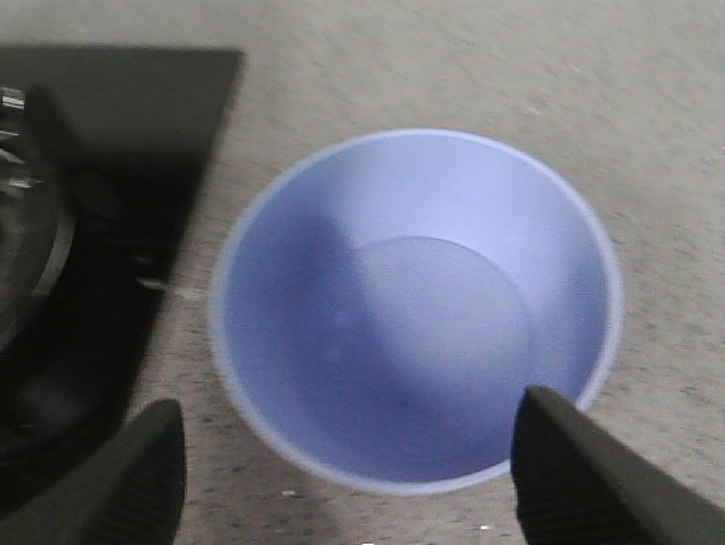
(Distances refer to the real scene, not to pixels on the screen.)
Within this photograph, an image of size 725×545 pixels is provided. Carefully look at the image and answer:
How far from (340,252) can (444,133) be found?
0.073 meters

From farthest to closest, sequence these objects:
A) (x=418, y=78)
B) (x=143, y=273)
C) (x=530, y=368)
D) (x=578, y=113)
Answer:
(x=418, y=78)
(x=578, y=113)
(x=143, y=273)
(x=530, y=368)

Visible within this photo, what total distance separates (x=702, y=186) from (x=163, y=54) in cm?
32.2

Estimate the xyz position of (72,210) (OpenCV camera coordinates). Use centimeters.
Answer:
(-15.9, -3.4, 35.9)

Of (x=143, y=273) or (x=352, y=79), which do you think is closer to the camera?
(x=143, y=273)

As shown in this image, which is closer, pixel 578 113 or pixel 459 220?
pixel 459 220

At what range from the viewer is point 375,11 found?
0.425 m

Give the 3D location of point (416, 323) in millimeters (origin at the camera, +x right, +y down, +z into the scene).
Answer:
(25, 24, 305)

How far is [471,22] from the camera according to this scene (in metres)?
0.412

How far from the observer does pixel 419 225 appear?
12.42 inches

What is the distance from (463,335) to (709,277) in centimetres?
12.0

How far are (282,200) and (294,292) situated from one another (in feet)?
0.144

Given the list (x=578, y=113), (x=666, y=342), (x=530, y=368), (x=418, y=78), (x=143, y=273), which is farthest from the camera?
(x=418, y=78)

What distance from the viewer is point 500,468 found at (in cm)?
21.3

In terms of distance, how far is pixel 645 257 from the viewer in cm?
31.9

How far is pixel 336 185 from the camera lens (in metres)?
0.292

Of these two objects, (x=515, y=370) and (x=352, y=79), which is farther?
(x=352, y=79)

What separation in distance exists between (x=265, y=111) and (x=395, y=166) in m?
0.128

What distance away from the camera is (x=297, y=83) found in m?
0.397

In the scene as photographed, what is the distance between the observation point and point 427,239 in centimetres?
31.8

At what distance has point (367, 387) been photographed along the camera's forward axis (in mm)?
288

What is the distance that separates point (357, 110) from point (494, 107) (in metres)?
0.078

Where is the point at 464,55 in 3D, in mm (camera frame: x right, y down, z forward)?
(62, -131, 396)
